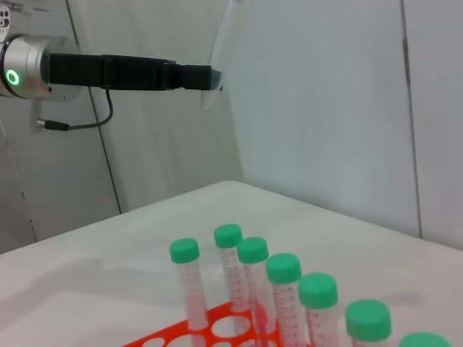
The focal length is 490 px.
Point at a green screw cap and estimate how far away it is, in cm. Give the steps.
Location: (317, 288)
Endpoints: (299, 291), (337, 291)
Size in the image = 337 - 299 = 38 px
Physical size ~ 2.1 cm
Depth = focal length * physical size / size in the image = 490 * 2.1 / 38 = 27.1 cm
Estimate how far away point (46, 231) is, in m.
2.214
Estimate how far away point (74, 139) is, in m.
2.198
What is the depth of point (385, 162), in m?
0.608
